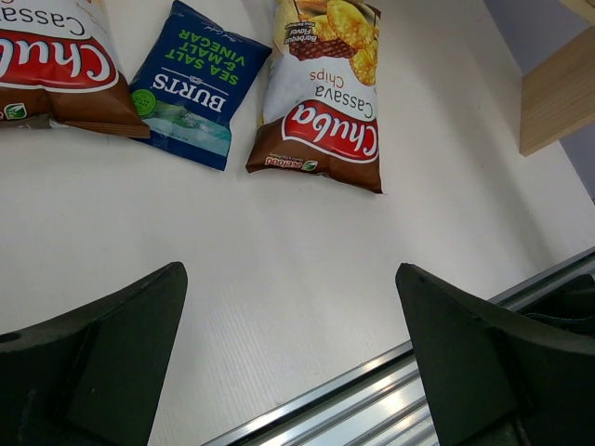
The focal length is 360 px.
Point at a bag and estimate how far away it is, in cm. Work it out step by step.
Location: (197, 74)
Endpoints: (143, 64), (240, 102)
Size in the image = sqrt((240 - 143)**2 + (102 - 64)**2) = 104 px
True size ~ 11.3 cm
Depth = focal length * true size / size in the image = 360 * 11.3 / 104 = 39.1 cm
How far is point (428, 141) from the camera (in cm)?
55.1
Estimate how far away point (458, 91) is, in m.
0.620
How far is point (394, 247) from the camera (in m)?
0.466
